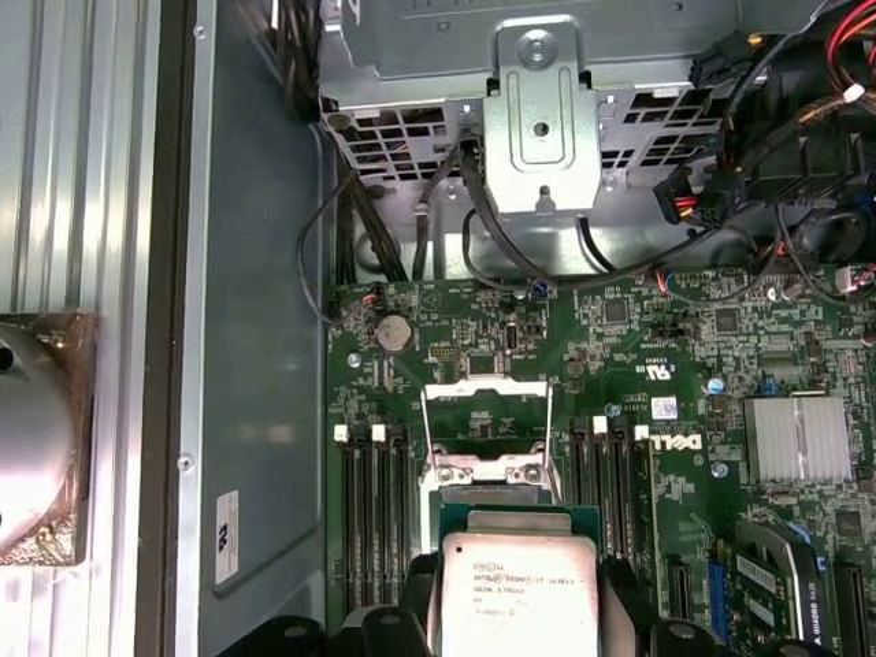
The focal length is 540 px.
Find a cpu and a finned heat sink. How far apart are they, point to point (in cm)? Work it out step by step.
Cpu: pixel (519, 582), depth ≈ 14.1 cm
Finned heat sink: pixel (797, 438), depth ≈ 27.0 cm
Difference in the image plane ≈ 16.1 cm
Depth difference = 27.0 - 14.1 = 12.9 cm
Distance = √(difference in the image plane² + depth difference²) = √(16.1² + 12.9²) = 20.6 cm
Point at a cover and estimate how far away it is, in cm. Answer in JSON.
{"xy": [492, 435], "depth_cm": 29.6}
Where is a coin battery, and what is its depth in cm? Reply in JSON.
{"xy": [394, 330], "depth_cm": 30.3}
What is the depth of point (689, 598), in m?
0.277
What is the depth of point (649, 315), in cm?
29.5
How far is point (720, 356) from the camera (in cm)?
28.8
